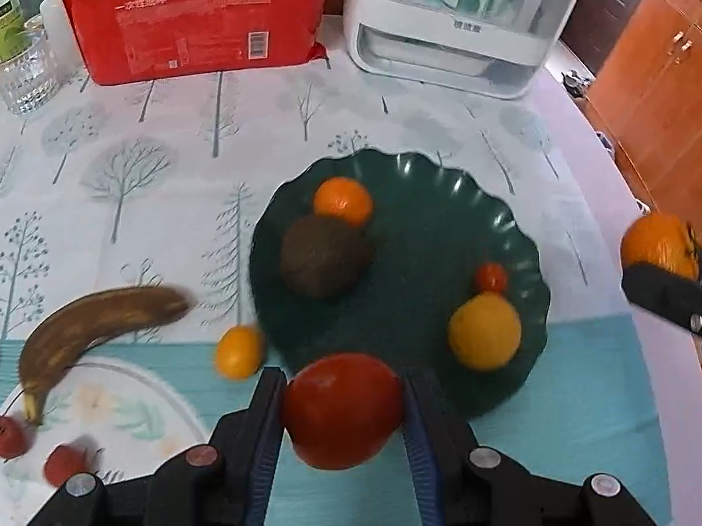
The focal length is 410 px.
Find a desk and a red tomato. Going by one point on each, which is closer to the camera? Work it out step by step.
Desk: at (6, 199), depth ≈ 30.9 cm
Red tomato: at (343, 411), depth ≈ 10.1 cm
Compare the depths: 10.1 < 30.9
Closer: red tomato
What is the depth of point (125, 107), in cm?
38.4
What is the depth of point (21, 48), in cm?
38.1
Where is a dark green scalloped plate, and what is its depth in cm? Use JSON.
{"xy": [499, 226], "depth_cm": 34.0}
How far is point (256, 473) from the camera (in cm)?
7.3
